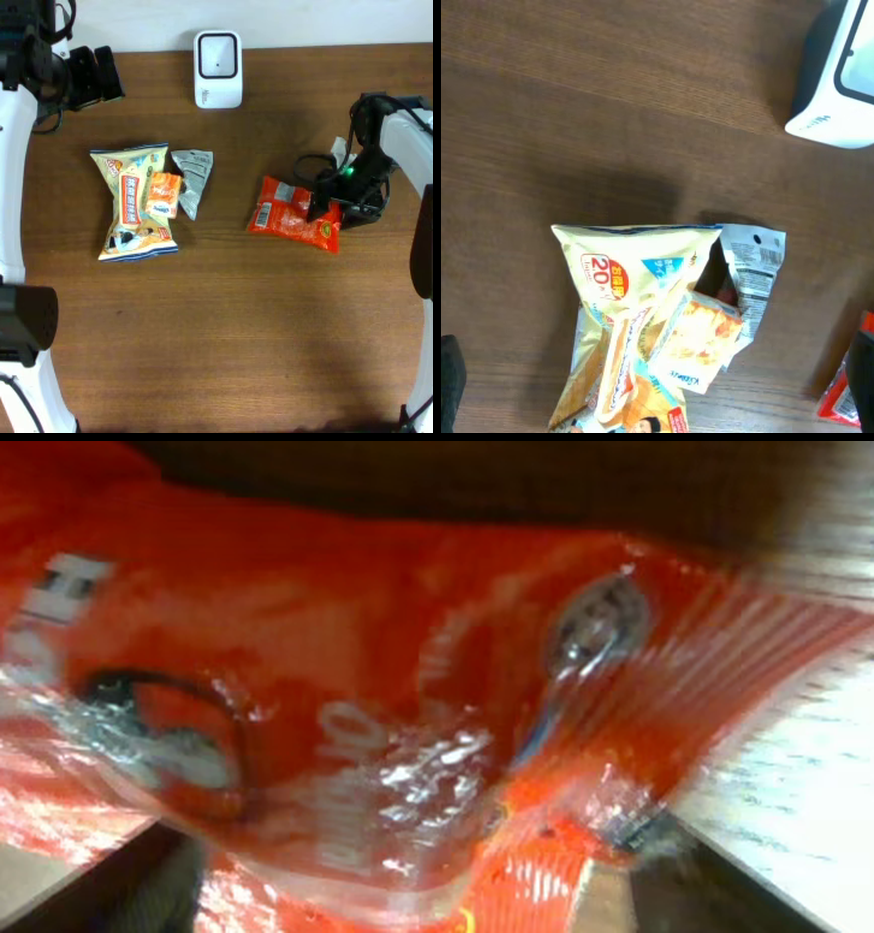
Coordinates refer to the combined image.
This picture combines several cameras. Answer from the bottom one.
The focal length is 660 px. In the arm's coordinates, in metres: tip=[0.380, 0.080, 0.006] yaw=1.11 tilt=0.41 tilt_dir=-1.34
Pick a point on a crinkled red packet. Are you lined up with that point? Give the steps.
Crinkled red packet: at (278, 684)
Spot straight below the gripper: (411, 840)
Offset right in the picture ≈ -0.011 m
Offset up in the picture ≈ 0.039 m
Picture right, in the arm's axes = (cos(yaw), sin(yaw)) = (cos(1.11), sin(1.11)) = (0.445, 0.896)
Picture up, in the arm's axes = (-sin(yaw), cos(yaw)) = (-0.896, 0.445)
Move = offset right × picture right + offset up × picture up = -0.011 × (0.445, 0.896) + 0.039 × (-0.896, 0.445) = (-0.040, 0.007) m
Goal = tip + move = (0.380, 0.080) + (-0.040, 0.007) = (0.340, 0.087) m
Distance to move = √((-0.040)² + 0.007²) = 0.041 m
Lined up (within 0.02 m)? 0.041 ≥ 0.02, so no
